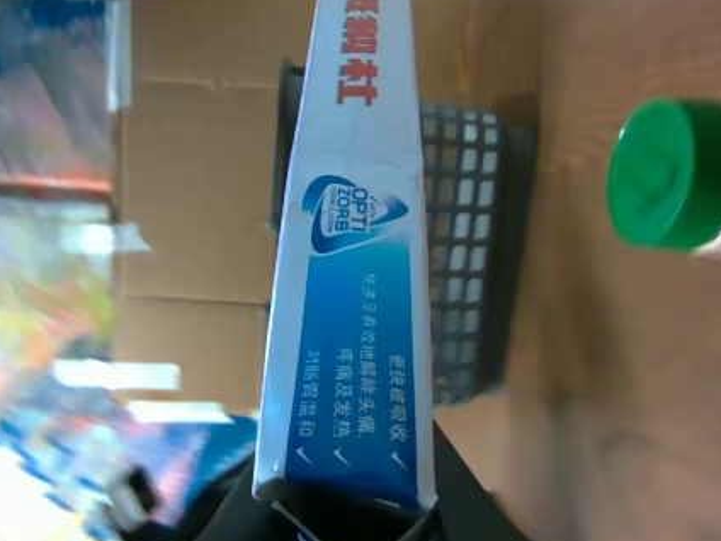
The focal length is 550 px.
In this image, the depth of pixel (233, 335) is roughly 39.9 inches.
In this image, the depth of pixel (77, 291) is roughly 39.0 inches.
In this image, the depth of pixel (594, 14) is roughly 18.7 inches.
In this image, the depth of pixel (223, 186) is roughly 37.8 inches.
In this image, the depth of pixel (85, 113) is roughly 36.8 inches.
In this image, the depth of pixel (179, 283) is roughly 39.0 inches.
